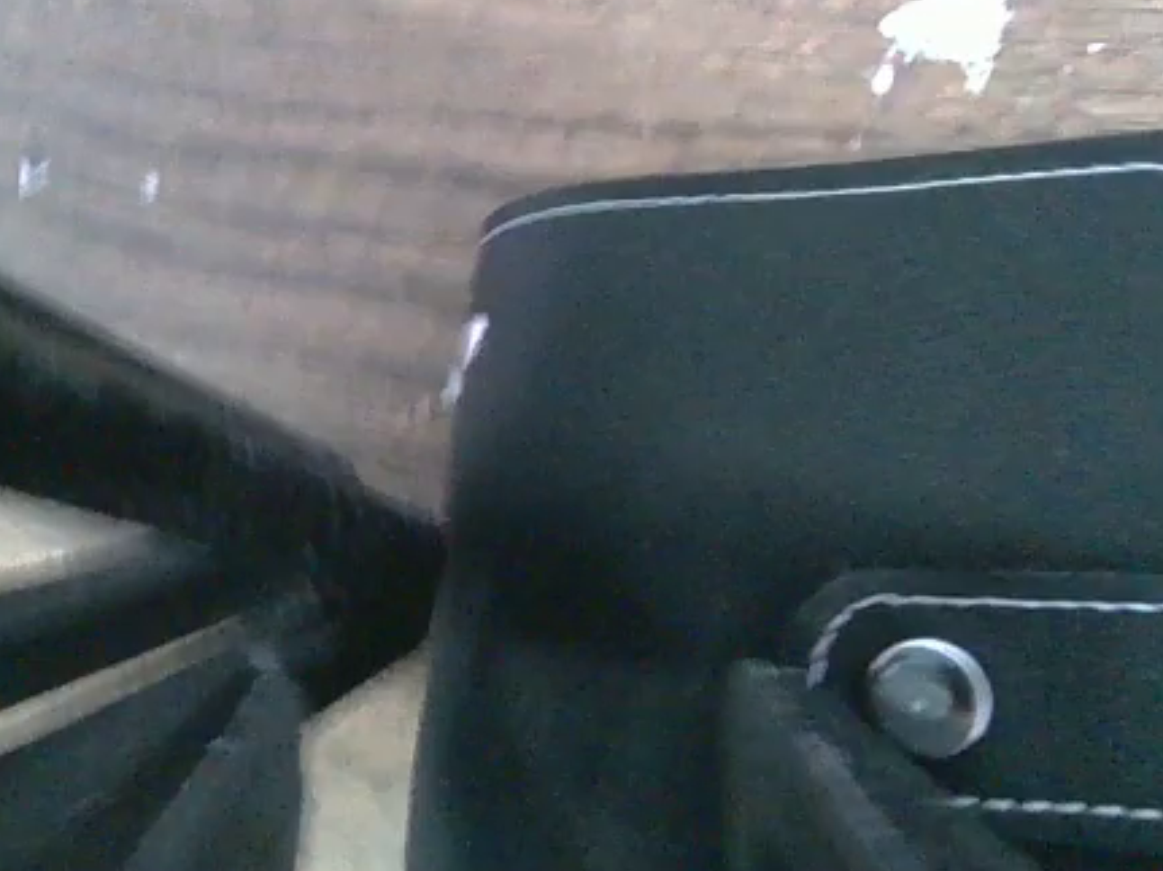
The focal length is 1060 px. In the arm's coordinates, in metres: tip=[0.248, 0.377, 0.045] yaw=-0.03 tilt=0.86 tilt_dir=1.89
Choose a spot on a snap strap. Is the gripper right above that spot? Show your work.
Snap strap: at (1131, 732)
Where the gripper would land: (562, 737)
Offset right in the picture ≈ 0.050 m
Offset up in the picture ≈ 0.001 m
Picture right, in the arm's axes = (cos(yaw), sin(yaw)) = (cos(-0.03), sin(-0.03)) = (1.000, -0.030)
Picture up, in the arm's axes = (-sin(yaw), cos(yaw)) = (0.030, 1.000)
Move = offset right × picture right + offset up × picture up = 0.050 × (1.000, -0.030) + 0.001 × (0.030, 1.000) = (0.050, -0.001) m
Goal = tip + move = (0.248, 0.377) + (0.050, -0.001) = (0.298, 0.376) m
Length of the move = √(0.050² + (-0.001)²) = 0.050 m
Lined up (within 0.02 m)? 0.050 ≥ 0.02, so no
